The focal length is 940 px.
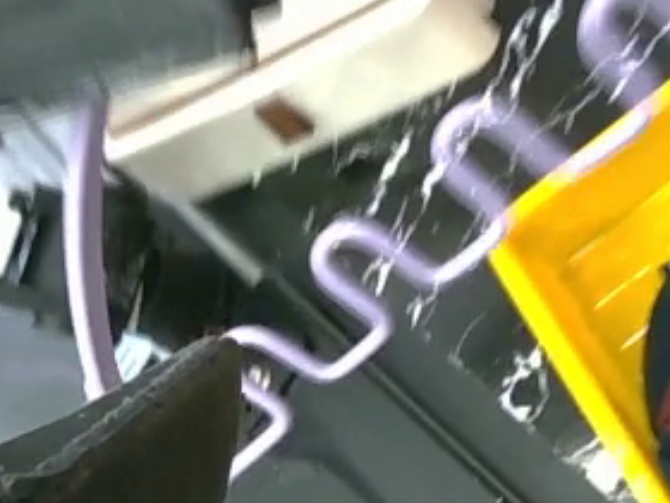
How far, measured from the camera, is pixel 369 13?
21.26 inches

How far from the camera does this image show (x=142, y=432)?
0.118 m

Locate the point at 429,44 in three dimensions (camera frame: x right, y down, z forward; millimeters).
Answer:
(56, -122, 552)

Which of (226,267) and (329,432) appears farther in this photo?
(226,267)

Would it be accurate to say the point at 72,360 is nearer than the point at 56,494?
No

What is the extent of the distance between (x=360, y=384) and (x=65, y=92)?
0.372 m

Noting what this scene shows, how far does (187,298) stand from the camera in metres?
0.607

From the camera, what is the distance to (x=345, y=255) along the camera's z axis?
1.964ft

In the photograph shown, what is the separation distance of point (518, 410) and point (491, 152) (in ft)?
0.514

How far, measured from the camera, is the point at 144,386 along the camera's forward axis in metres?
0.128

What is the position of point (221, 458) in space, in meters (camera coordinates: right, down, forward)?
(-0.017, 0.031, 0.147)

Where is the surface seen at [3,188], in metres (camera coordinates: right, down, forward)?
(-0.172, -0.034, 0.533)

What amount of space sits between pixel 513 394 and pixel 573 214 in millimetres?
105

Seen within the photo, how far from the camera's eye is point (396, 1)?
53.2cm

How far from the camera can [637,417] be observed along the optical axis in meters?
0.425

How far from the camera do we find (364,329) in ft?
1.888

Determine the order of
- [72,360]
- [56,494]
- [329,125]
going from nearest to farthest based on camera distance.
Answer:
[56,494]
[329,125]
[72,360]

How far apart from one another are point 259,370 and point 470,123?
201mm

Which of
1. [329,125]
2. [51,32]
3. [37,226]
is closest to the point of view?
[51,32]

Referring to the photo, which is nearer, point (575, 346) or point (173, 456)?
point (173, 456)

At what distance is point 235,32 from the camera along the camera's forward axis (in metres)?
0.207

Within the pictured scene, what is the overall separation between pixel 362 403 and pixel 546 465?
0.400 ft

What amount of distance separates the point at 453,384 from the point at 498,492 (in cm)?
6.7
